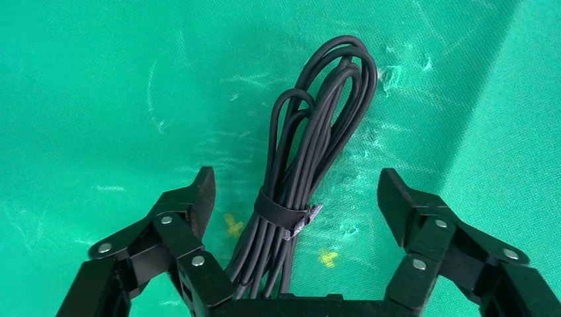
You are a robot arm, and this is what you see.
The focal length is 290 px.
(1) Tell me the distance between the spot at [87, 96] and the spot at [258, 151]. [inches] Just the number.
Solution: 4.5
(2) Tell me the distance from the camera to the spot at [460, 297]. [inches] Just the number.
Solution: 7.2
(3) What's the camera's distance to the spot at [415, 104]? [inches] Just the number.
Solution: 6.5
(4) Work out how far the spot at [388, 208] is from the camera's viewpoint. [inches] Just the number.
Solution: 5.7
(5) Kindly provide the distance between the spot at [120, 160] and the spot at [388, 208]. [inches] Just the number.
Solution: 6.5
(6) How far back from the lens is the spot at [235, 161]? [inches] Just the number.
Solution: 7.0
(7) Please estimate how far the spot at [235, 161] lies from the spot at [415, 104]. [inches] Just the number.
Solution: 4.4
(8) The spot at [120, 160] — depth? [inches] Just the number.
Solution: 7.3
